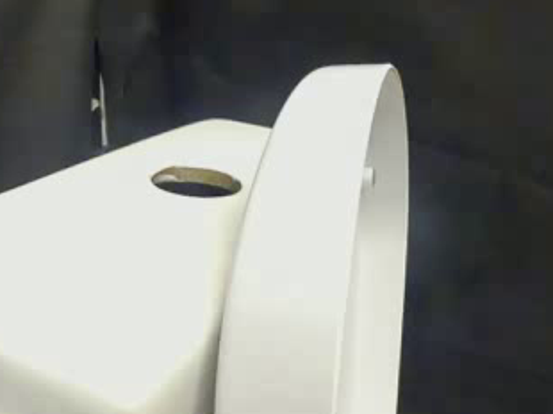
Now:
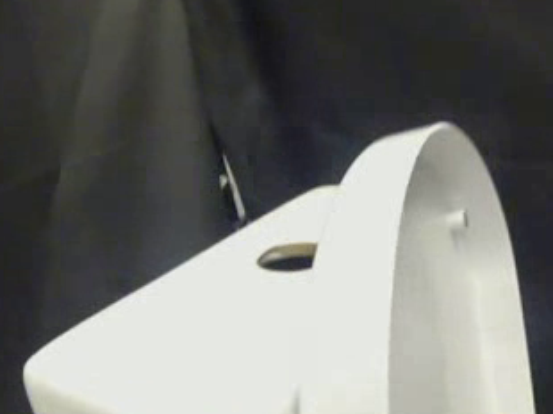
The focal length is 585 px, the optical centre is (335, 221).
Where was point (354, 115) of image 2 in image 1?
[245, 59]
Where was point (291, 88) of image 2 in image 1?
[184, 23]
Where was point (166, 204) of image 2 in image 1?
[31, 115]
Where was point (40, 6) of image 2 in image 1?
out of view
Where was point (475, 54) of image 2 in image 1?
[381, 25]
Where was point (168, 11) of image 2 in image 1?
out of view
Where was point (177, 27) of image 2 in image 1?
out of view
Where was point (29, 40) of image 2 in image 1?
out of view
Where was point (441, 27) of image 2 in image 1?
out of view
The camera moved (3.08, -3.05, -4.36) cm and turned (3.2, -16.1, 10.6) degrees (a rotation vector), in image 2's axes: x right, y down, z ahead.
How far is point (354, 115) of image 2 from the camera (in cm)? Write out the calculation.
Match in image 1: (245, 59)
Lens distortion: too large to triangulate
Depth ~ 111.7 cm
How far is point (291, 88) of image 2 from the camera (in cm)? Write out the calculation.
Match in image 1: (184, 23)
Lens distortion: too large to triangulate
Depth ~ 115.3 cm
